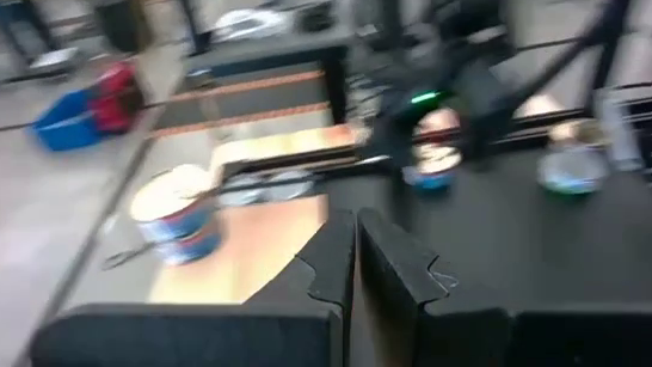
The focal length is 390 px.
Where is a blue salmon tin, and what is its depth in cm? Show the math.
Pixel: (171, 205)
Endpoints: (136, 220), (207, 191)
Apparent span = √((207 − 136)² + (220 − 191)²) = 77 px
Actual span ≈ 8.4 cm
Depth = focal length × actual span ÷ apparent span = 390 × 8.4 ÷ 77 = 42.5 cm
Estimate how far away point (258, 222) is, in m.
0.500
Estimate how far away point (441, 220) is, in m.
0.645
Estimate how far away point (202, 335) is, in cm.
3.5
